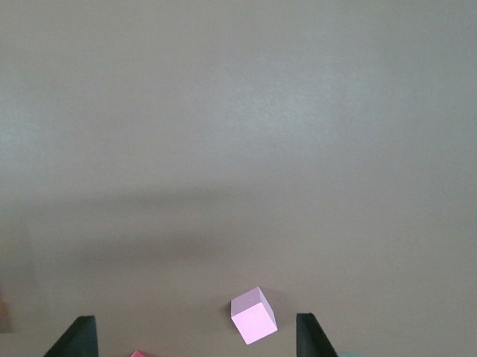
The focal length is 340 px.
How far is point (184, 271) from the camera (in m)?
0.634
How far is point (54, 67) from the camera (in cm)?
58.6
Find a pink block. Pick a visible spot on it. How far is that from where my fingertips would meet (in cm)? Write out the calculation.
Where the fingertips would meet: at (197, 318), depth ≈ 16.4 cm
Pink block: at (251, 311), depth ≈ 57.8 cm
Ahead = object depth - fingertip depth = 57.8 - 16.4 = 41.4 cm
Right of the fingertips ≈ 6.5 cm
Down from the fingertips ≈ 13.9 cm
Straight-line distance = √(ahead² + right² + down²) = √(41.4² + 6.5² + 13.9²) = 44.2 cm
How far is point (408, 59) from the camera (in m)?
0.566
